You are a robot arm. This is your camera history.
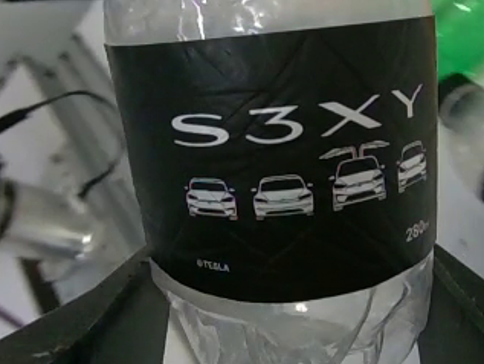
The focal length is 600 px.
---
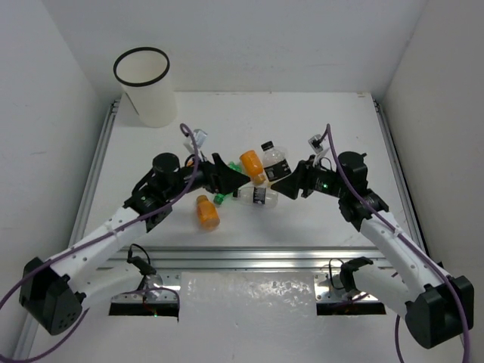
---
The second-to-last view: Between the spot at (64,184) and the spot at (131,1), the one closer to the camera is the spot at (131,1).
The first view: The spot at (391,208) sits 10.7 cm from the camera.
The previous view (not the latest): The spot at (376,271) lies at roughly 11.0 cm from the camera.
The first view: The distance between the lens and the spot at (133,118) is 11.4 cm.
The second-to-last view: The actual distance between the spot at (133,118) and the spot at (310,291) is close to 4.6 cm.
